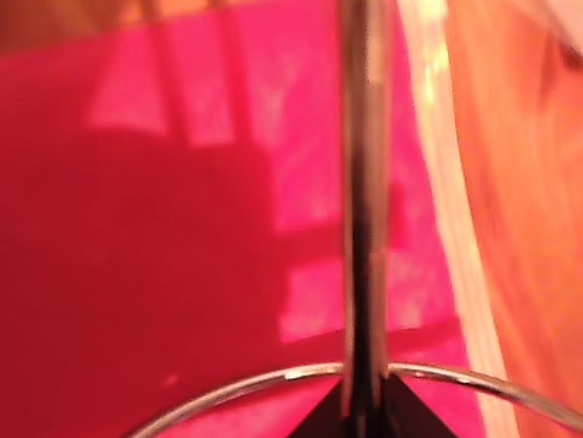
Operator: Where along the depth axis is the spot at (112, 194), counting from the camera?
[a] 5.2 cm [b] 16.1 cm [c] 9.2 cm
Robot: b
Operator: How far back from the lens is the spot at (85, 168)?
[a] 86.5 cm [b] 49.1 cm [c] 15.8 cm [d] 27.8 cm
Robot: c
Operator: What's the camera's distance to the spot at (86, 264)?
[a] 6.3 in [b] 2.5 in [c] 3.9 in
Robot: a
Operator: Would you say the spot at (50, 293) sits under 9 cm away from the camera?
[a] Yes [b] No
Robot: b
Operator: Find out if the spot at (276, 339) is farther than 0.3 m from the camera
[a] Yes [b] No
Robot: b
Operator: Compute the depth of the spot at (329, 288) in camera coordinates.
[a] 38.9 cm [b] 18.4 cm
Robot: b
